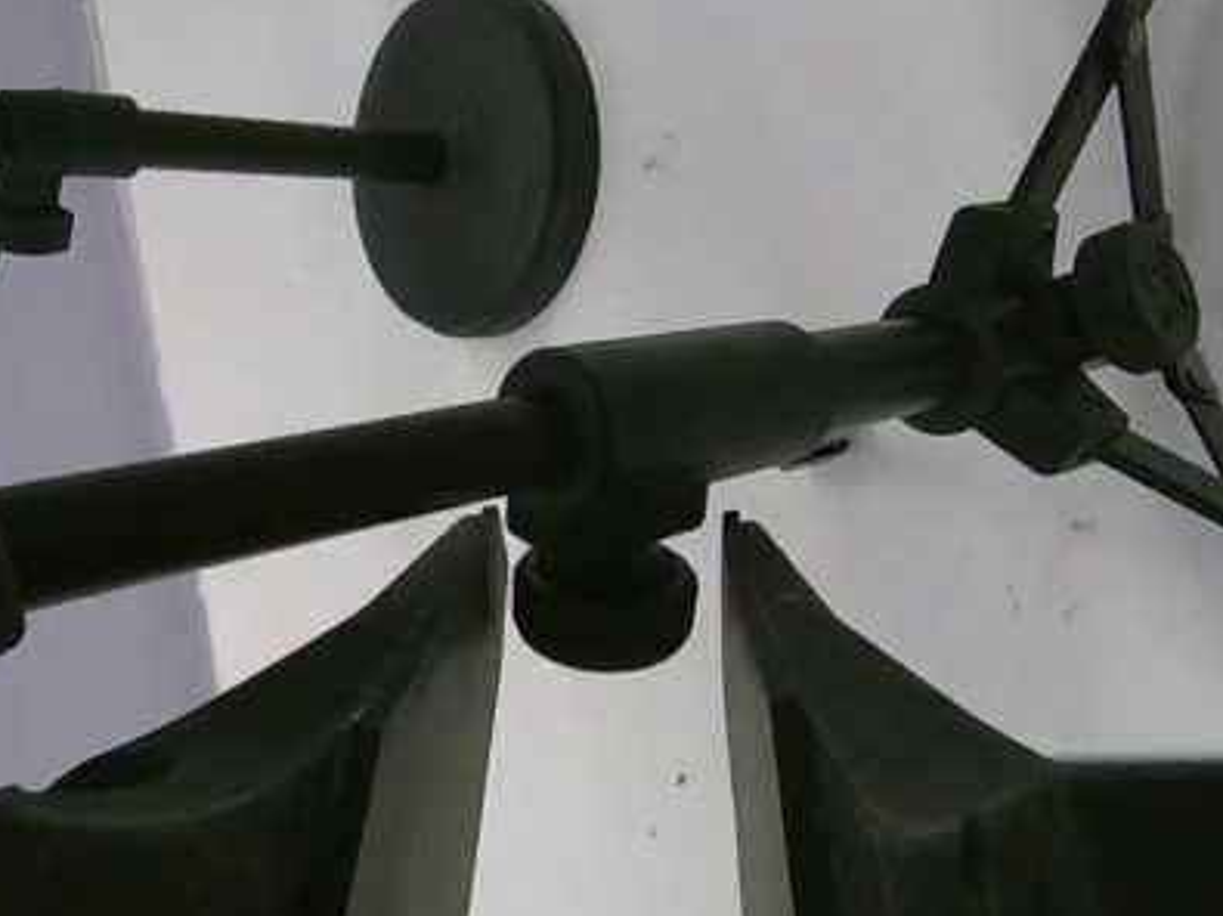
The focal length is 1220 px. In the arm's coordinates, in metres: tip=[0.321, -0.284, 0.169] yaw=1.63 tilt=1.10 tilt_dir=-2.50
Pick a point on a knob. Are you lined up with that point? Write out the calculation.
Knob: pixel (602, 611)
Where the gripper would land if lowered vertically: (1160, 471)
Offset right in the picture ≈ 0.013 m, ignoring height (the point only appears left of the landing spot because of the viewpoint)
Offset up in the picture ≈ -0.003 m
Picture right, in the arm's axes = (cos(yaw), sin(yaw)) = (cos(1.63), sin(1.63)) = (-0.059, 0.998)
Picture up, in the arm's axes = (-sin(yaw), cos(yaw)) = (-0.998, -0.059)
Move = offset right × picture right + offset up × picture up = 0.013 × (-0.059, 0.998) + (-0.003) × (-0.998, -0.059) = (0.002, 0.013) m
Target = tip + move = (0.321, -0.284) + (0.002, 0.013) = (0.323, -0.271) m
Distance to move = √(0.002² + 0.013²) = 0.013 m
Lined up (within 0.02 m)? 0.013 < 0.02, so yes
